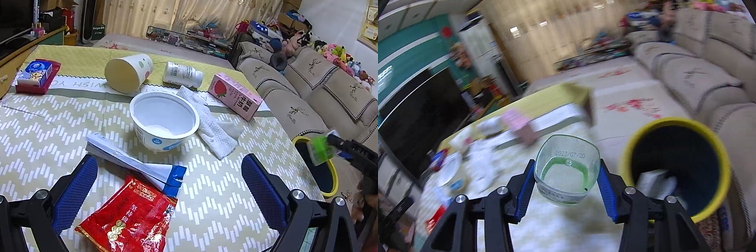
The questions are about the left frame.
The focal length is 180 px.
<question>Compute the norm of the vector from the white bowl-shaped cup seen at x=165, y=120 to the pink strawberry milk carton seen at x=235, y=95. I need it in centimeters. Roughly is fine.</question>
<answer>18 cm</answer>
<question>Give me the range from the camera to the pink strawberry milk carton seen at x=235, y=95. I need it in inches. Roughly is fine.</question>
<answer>15 in</answer>
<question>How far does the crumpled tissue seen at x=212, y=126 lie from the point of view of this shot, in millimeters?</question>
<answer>300 mm</answer>
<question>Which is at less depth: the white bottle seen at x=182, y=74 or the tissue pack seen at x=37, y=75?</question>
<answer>the tissue pack</answer>
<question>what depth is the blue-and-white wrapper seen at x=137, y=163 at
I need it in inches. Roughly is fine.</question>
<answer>7 in</answer>
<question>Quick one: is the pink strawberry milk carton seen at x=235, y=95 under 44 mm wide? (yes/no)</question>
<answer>no</answer>
